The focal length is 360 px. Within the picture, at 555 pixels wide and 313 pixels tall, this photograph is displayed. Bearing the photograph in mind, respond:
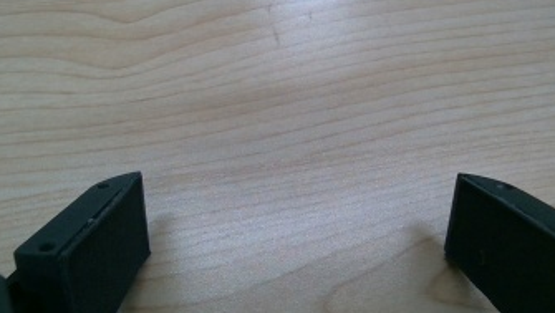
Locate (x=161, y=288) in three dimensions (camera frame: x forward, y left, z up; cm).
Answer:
(9.5, 3.1, -3.6)

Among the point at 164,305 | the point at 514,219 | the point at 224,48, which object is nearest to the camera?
the point at 514,219

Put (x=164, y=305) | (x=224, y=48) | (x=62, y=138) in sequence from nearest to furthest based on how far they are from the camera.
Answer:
(x=164, y=305) → (x=62, y=138) → (x=224, y=48)

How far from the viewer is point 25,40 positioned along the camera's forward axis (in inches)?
5.46

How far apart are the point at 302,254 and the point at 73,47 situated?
0.117 m

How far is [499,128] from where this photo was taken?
12.4 cm

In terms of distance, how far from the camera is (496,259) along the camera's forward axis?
7.4 cm

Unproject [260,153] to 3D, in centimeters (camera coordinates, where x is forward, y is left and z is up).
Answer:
(11.7, 0.5, 0.1)

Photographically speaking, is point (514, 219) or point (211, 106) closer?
point (514, 219)

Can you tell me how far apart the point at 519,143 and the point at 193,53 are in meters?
0.118

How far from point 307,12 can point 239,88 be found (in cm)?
4.8

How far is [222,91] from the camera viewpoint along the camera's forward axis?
0.128 meters

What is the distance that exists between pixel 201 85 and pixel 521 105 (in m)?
0.113

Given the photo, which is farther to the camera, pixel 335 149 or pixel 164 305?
pixel 335 149

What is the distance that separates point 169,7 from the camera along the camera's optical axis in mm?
150

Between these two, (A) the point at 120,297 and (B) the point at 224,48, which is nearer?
(A) the point at 120,297

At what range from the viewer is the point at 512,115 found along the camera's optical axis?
0.416ft

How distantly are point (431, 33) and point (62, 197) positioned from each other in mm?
146

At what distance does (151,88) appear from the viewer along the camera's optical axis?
0.128 metres

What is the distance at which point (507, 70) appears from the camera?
13.7 cm

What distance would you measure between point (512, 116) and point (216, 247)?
0.358 feet

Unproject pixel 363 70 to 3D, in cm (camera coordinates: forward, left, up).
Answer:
(13.5, -3.2, 3.2)

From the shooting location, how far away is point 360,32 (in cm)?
14.5
